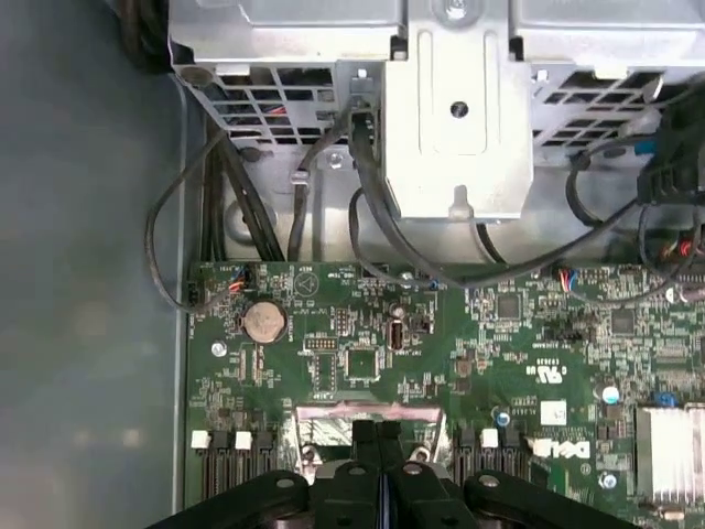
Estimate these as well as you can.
### The coin battery — how wide is it in reality? Reply in plain English.
A grasp on the coin battery requires a jaw opening of about 0.020 meters.

### What is the depth value of the motherboard? Reply in plain English.
Along the camera's viewing axis, the motherboard is 0.221 meters out.

### Which object has the greater depth, the silver drive cage or the coin battery? Reply in plain English.
Between the coin battery and the silver drive cage, the one that lies farther from the camera is the coin battery.

